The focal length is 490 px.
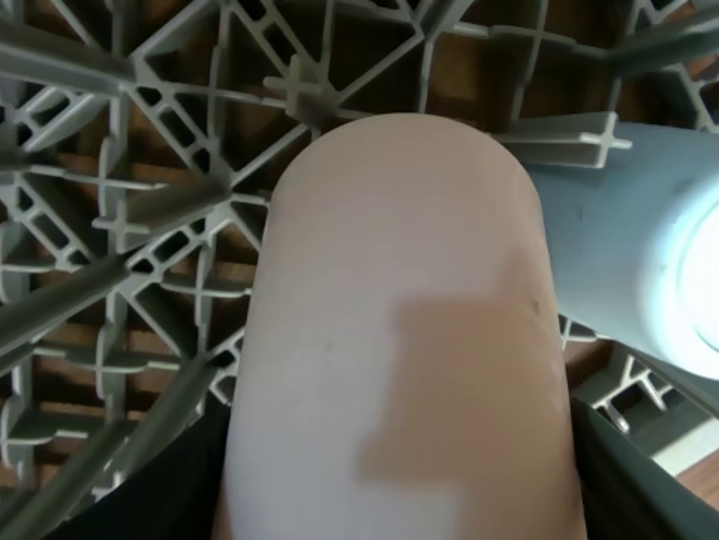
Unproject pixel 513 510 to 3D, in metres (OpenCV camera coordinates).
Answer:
(0.023, 0.036, 0.071)

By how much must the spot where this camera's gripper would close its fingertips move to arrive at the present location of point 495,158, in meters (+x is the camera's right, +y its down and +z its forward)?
(0.023, -0.057, 0.003)

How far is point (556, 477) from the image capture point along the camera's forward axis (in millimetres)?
75

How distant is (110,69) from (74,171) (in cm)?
4.3

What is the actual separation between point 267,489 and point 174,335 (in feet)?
0.483

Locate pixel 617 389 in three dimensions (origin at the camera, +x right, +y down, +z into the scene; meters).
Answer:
(0.118, 0.054, 0.214)

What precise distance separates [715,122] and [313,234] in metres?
0.187

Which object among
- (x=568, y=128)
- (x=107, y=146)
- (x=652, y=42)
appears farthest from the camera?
(x=107, y=146)

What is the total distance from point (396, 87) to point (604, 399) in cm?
16.5

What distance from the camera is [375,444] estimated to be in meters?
0.071

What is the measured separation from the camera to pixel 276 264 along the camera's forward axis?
0.094 metres

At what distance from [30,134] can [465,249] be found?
0.601ft

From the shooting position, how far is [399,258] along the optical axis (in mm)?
83

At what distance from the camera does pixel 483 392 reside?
0.246 feet

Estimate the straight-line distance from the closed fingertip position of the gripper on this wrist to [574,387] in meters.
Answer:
0.166

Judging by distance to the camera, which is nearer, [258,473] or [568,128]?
[258,473]

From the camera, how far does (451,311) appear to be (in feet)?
0.257

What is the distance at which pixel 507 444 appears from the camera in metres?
0.073

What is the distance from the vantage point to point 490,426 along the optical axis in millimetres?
73

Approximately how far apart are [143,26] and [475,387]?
0.591 feet

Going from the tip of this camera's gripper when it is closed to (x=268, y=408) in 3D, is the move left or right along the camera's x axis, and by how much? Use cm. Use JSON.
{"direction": "left", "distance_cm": 2.0}

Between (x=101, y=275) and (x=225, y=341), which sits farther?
(x=225, y=341)

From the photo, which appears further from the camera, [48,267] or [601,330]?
[48,267]

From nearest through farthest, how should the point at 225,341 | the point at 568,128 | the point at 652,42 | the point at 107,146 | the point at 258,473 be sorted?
1. the point at 258,473
2. the point at 568,128
3. the point at 652,42
4. the point at 107,146
5. the point at 225,341

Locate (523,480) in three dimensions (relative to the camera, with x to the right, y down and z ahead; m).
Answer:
(0.025, 0.032, 0.073)

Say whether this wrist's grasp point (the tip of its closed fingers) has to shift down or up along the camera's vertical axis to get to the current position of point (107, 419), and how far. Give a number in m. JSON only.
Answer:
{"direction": "down", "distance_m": 0.031}

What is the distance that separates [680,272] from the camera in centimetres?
10.6
